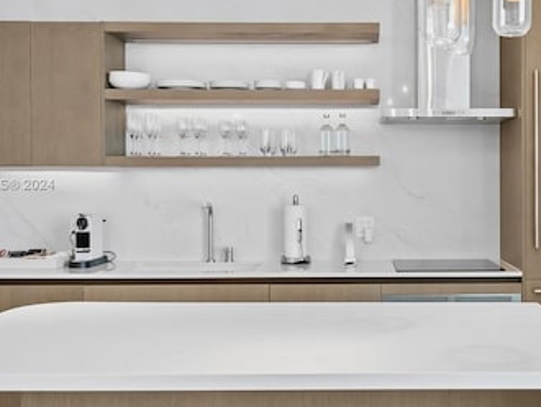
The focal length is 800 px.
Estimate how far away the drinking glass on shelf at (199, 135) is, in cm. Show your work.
Edge pixels: (200, 118), (200, 156)
Real span ≈ 20.7 cm
Span in pixels = 156 − 118 = 38 px
Distance = focal length × real span / span in pixels = 800 × 20.7 / 38 = 435.8 cm
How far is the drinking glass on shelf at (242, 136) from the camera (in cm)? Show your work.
Edge pixels: (241, 118), (241, 154)
Real span ≈ 20.3 cm
Span in pixels = 154 − 118 = 36 px
Distance = focal length × real span / span in pixels = 800 × 20.3 / 36 = 451.1 cm
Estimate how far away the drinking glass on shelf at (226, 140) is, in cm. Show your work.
Edge pixels: (225, 120), (225, 155)
Real span ≈ 19.7 cm
Span in pixels = 155 − 120 = 35 px
Distance = focal length × real span / span in pixels = 800 × 19.7 / 35 = 450.3 cm
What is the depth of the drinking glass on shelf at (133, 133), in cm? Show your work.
Edge pixels: (132, 111), (135, 156)
Real span ≈ 24.8 cm
Span in pixels = √((135 − 132)² + (156 − 111)²) = 45 px
Distance = focal length × real span / span in pixels = 800 × 24.8 / 45 = 440.9 cm
